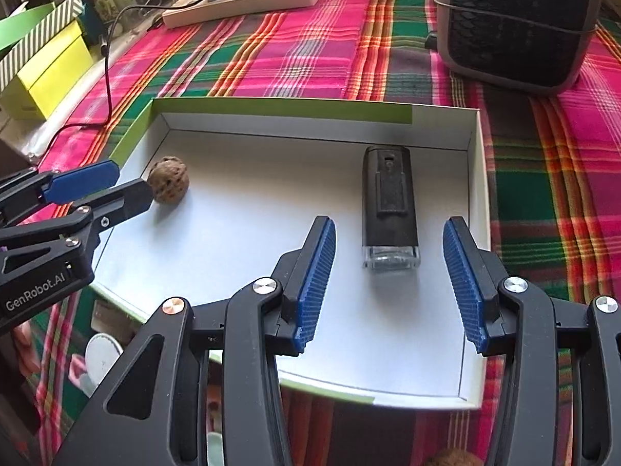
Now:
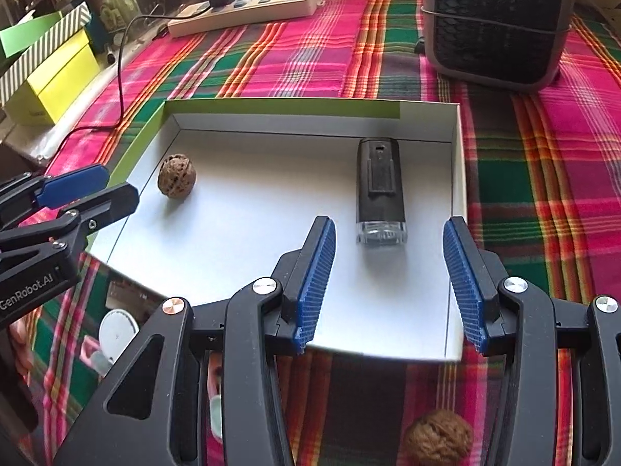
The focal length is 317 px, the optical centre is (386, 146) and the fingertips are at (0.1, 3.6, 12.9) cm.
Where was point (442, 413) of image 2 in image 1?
[454, 454]
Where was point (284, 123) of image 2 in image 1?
[282, 125]
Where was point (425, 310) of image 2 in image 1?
[439, 346]
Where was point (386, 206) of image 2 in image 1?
[397, 227]
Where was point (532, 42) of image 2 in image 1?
[556, 42]
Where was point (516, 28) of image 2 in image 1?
[538, 25]
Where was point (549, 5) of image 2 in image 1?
[576, 2]
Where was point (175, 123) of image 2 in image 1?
[164, 123]
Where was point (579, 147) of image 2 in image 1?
[601, 157]
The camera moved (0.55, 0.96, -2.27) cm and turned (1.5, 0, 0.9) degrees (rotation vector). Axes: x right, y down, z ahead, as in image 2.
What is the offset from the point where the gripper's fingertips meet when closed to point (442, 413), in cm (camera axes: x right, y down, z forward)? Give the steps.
Match in image 1: (454, 454)
Lens distortion: too large to triangulate
Estimated depth: about 10.5 cm
Right of the camera: about 2.6 cm
Down from the camera: about 12.3 cm
From the fingertips = (right, down, depth) - fingertips = (2.6, 12.3, 10.5) - (0.1, 3.6, 12.9) = (2.5, 8.7, -2.4) cm
Between the fingers? no
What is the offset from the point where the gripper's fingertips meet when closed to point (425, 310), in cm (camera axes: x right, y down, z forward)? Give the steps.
Match in image 1: (439, 346)
Lens distortion: too large to triangulate
Estimated depth: about 14.2 cm
Right of the camera: about 2.0 cm
Down from the camera: about 8.2 cm
From the fingertips = (right, down, depth) - fingertips = (2.0, 8.2, 14.2) - (0.1, 3.6, 12.9) = (1.9, 4.6, 1.3) cm
Between the fingers? no
